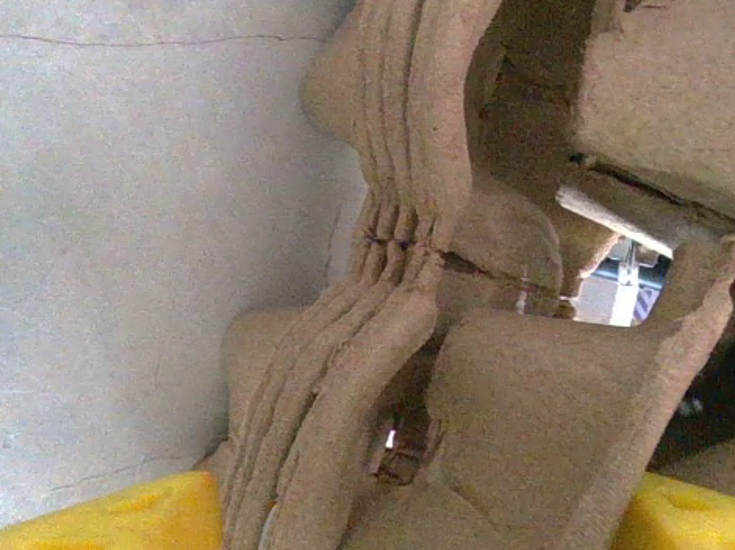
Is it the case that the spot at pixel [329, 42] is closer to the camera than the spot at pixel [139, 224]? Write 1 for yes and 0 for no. 0
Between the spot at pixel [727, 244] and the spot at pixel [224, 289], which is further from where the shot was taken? The spot at pixel [224, 289].
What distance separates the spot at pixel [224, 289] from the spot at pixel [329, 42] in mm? ~67 millimeters.
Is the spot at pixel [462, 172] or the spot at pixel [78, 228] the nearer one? The spot at pixel [462, 172].
